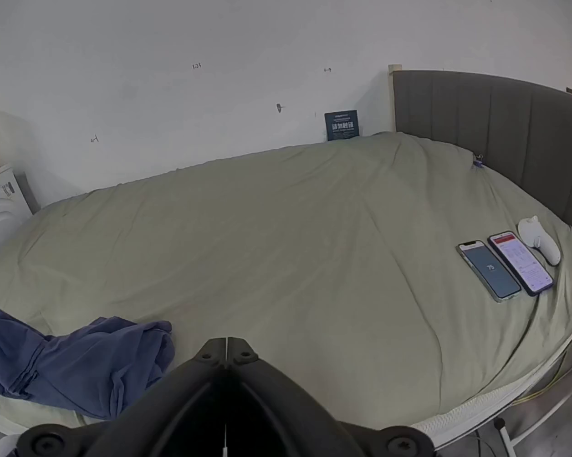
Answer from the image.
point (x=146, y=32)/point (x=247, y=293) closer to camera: Point (x=247, y=293)
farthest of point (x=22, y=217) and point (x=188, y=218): Point (x=22, y=217)
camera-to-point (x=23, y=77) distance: 0.74 m
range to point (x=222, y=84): 1.06 m
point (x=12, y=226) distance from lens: 0.85 m
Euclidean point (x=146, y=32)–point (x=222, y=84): 0.47 m
